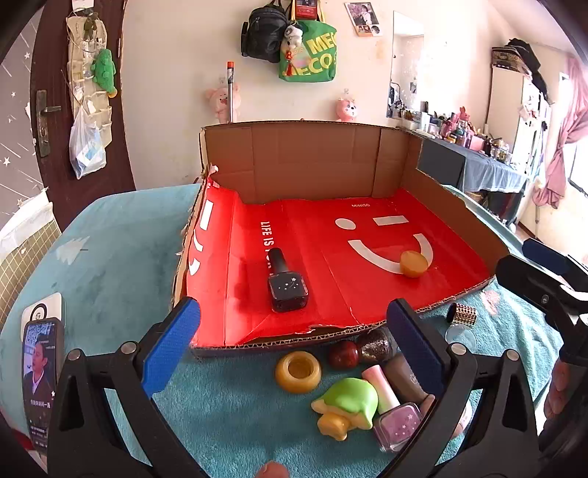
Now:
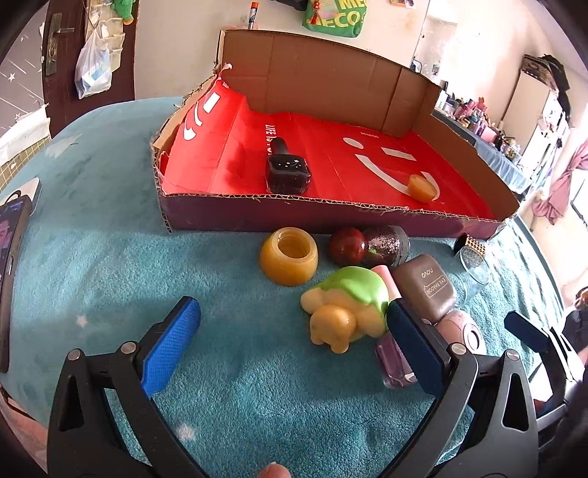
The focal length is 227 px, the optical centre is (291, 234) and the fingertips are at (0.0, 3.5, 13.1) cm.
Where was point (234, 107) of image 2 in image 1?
[228, 212]
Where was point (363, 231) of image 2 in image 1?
[357, 339]
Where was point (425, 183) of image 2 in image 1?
[416, 258]
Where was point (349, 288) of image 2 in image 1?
[342, 405]
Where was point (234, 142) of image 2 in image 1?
[235, 260]
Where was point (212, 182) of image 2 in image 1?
[225, 318]
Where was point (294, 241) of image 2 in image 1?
[301, 362]
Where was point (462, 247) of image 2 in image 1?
[453, 317]
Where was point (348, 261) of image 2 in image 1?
[345, 368]
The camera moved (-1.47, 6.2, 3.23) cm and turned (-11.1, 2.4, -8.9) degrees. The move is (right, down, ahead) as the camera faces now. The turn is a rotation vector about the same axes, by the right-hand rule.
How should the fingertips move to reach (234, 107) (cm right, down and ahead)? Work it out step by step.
Same point in image 1: (228, 212)
Lens distortion: too large to triangulate
Estimated depth ≈ 25.0 cm
Right of the camera ≈ -7.3 cm
Down from the camera ≈ -16.2 cm
Offset = (right, down, depth) - fingertips = (-7.3, -16.2, 25.0) - (0.0, 3.5, 13.1) = (-7.3, -19.7, 11.9) cm
Between the fingers? no
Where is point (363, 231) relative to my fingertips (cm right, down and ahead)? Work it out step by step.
Same point in image 1: (357, 339)
Lens distortion: too large to triangulate
Estimated depth ≈ 14.8 cm
Right of the camera = (x - centre x) * depth / focal length = (363 - 291) * 14.8 / 227 = 4.7 cm
Down from the camera = (y - centre y) * depth / focal length = (231 - 234) * 14.8 / 227 = -0.2 cm
Offset = (right, down, depth) - fingertips = (4.7, -0.2, 14.8) - (0.0, 3.5, 13.1) = (4.7, -3.7, 1.7) cm
Between the fingers? no
